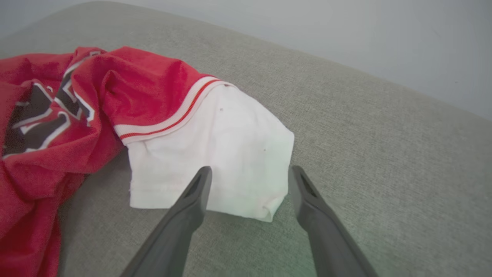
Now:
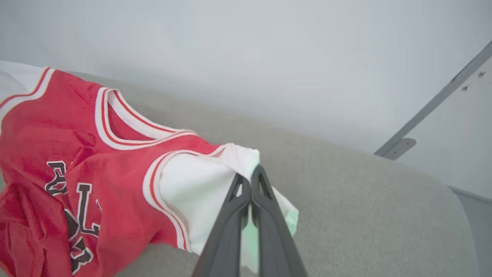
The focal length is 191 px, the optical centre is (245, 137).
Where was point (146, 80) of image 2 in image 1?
[197, 12]
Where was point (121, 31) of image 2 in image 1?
out of view
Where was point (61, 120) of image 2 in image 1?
out of view
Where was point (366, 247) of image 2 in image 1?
out of view
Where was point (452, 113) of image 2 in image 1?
out of view
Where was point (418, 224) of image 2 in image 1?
out of view
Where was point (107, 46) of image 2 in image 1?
out of view
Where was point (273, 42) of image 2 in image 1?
out of view
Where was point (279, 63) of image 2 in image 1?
out of view
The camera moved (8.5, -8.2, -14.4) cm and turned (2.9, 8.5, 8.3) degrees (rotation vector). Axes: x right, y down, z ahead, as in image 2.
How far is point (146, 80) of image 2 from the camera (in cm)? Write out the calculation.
Same point in image 1: (197, 12)
Lens distortion: small
Corrected for the turn = (197, 12) rotated by (-2.9, -8.5, -8.3) degrees = (150, 29)
Parallax in y = 29 - 80 = -51 px
Pixels from centre = 29 - 137 = -108 px
Depth = (focal length * move down - pixels from centre * move ahead) / parallax = (191 * (-8.2) - (-108) * (-14.4)) / (-51) = (-1566.2 - 1555.2) / (-51) = -3121.4 / (-51) = 61.2 cm
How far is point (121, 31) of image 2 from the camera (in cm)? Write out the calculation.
Same point in image 1: out of view, so can't triangulate
Depth ~ 48.9 cm
